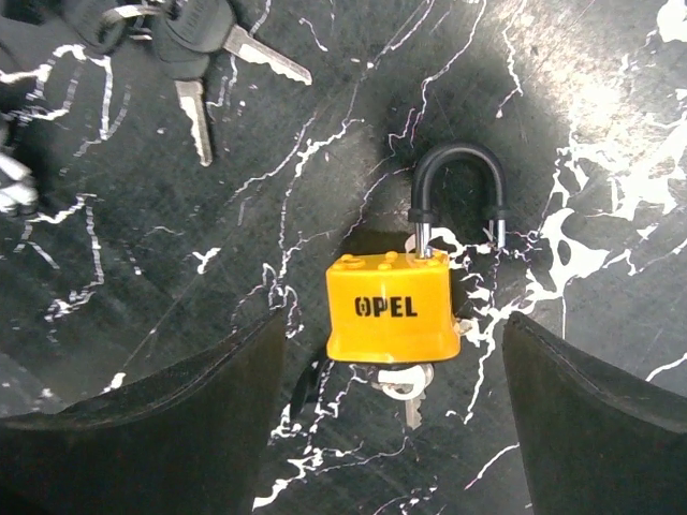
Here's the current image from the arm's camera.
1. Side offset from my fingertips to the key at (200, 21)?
left: 0.065 m
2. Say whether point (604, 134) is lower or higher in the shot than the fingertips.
higher
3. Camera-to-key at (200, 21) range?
approximately 0.159 m
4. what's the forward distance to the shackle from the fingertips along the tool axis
approximately 0.050 m
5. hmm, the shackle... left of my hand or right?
right
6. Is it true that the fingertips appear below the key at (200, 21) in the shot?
yes
